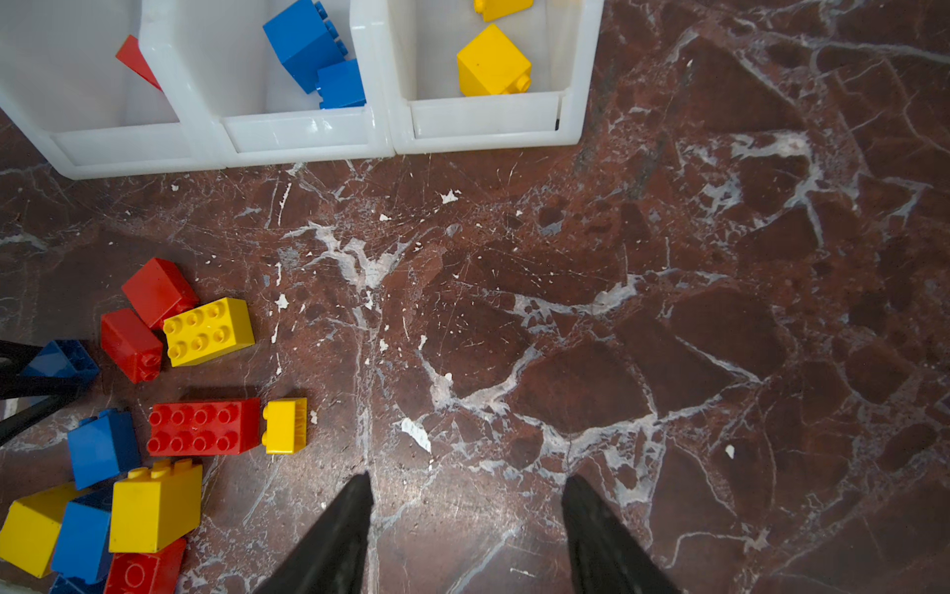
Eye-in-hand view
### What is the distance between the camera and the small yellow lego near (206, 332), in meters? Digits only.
0.230

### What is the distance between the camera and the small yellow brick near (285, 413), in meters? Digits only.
0.223

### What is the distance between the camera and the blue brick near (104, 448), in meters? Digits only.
0.230

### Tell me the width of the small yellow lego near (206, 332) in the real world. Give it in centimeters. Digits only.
3.5

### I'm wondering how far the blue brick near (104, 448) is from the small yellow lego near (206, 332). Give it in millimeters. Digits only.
103

